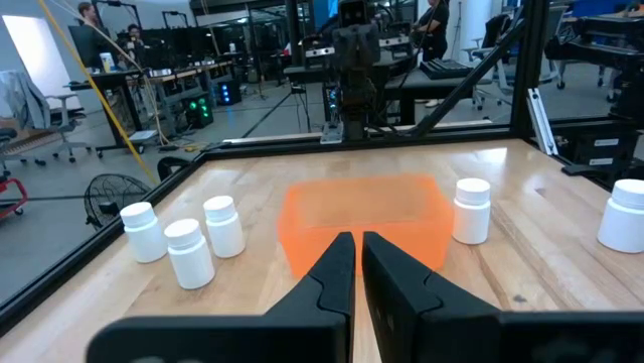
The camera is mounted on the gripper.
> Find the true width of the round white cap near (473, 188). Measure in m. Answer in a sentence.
The round white cap near (473, 188) is roughly 0.036 metres across.
